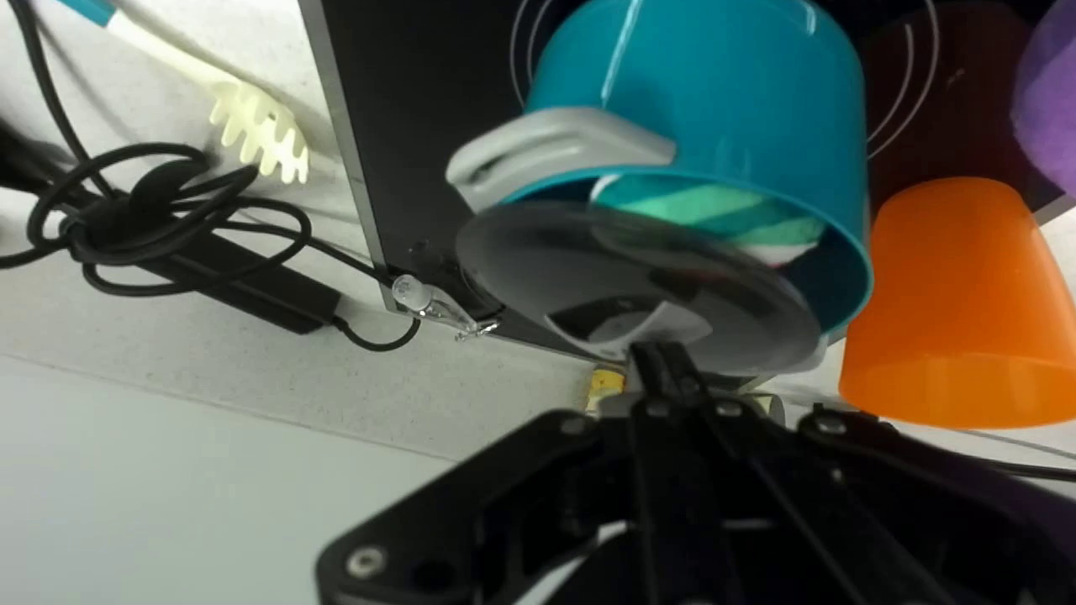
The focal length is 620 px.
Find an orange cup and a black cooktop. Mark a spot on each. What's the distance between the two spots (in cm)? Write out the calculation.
Orange cup: at (958, 310), depth ≈ 19.8 cm
Black cooktop: at (411, 109), depth ≈ 26.4 cm
Offset across the image ≈ 20.8 cm
Depth offset = 26.4 − 19.8 = 6.6 cm
Total distance = √(offset across the image² + depth offset²) = √(20.8² + 6.6²) = 21.8 cm
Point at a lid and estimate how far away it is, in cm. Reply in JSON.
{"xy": [580, 260], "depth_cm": 15.8}
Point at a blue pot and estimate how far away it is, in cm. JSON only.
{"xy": [714, 93], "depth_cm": 14.6}
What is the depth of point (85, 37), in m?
0.28
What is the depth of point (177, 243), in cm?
28.3
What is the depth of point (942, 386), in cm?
24.2
